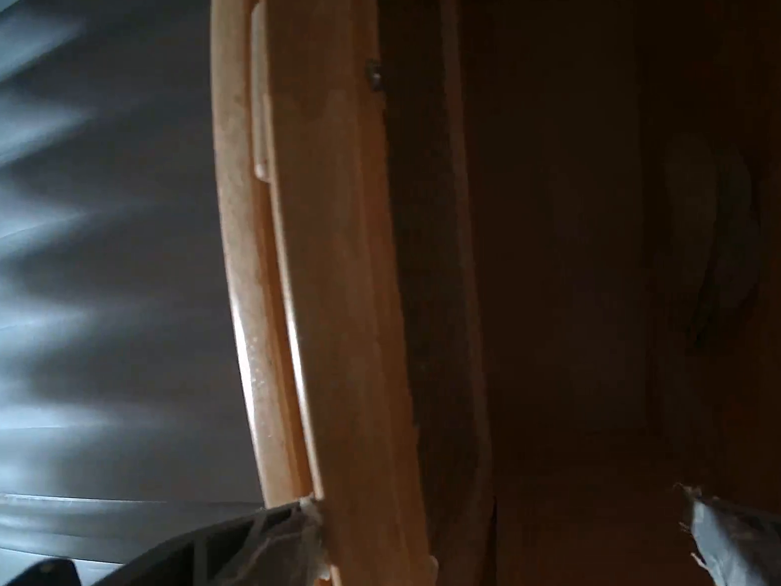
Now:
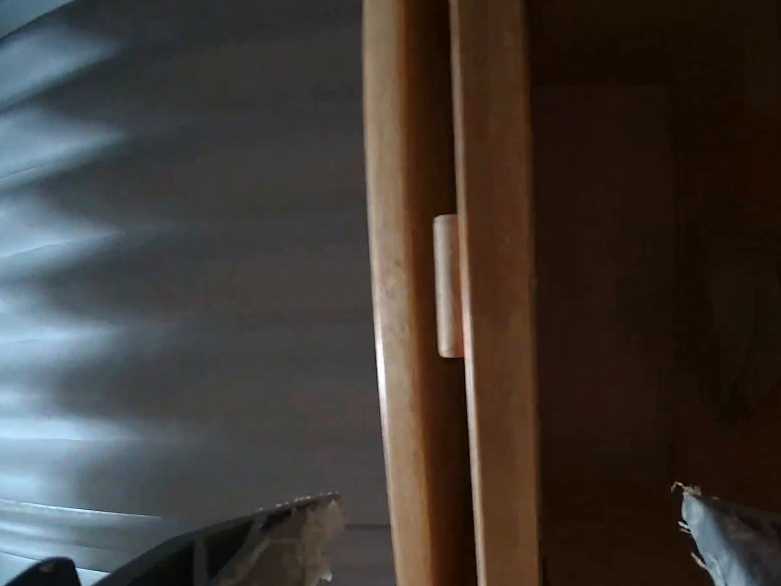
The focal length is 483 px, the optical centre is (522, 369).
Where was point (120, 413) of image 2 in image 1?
[98, 398]
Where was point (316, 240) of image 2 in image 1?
hidden
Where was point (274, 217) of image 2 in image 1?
hidden
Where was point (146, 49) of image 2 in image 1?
[112, 27]
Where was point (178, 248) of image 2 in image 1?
[147, 224]
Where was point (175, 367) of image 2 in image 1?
[149, 347]
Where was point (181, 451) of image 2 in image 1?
[160, 433]
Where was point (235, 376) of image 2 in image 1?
[209, 353]
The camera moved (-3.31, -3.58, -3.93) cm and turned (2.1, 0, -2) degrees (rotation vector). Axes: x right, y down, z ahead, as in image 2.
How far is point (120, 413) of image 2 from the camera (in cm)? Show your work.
Match in image 1: (98, 398)
Lens distortion: too large to triangulate
Depth ≈ 101.6 cm
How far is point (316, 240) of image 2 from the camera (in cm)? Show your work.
Match in image 1: hidden, so can't triangulate
Depth ≈ 94.9 cm
